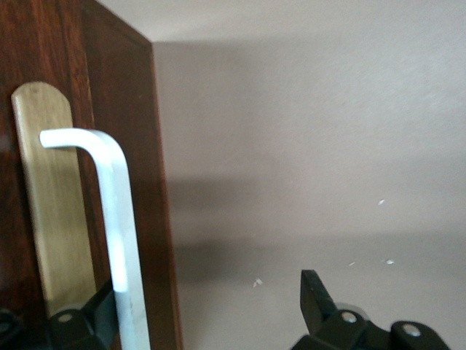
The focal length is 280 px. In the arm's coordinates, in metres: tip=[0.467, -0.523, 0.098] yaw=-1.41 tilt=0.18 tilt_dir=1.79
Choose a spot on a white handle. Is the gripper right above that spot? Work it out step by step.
White handle: at (104, 149)
Going straight down, the gripper lands at: (245, 230)
Error right in the picture ~ -0.037 m
Error up in the picture ~ 0.079 m
Picture right, in the arm's axes = (cos(yaw), sin(yaw)) = (cos(-1.41), sin(-1.41)) = (0.160, -0.987)
Picture up, in the arm's axes = (-sin(yaw), cos(yaw)) = (0.987, 0.160)
Move = error right * picture right + error up * picture up = -0.037 * (0.160, -0.987) + 0.079 * (0.987, 0.160) = (0.072, 0.049) m
New position = tip + move = (0.467, -0.523) + (0.072, 0.049) = (0.539, -0.474) m
Length of the move = sqrt(0.072**2 + 0.049**2) = 0.087 m
Lined up (within 0.02 m)? 0.087 >= 0.02, so no
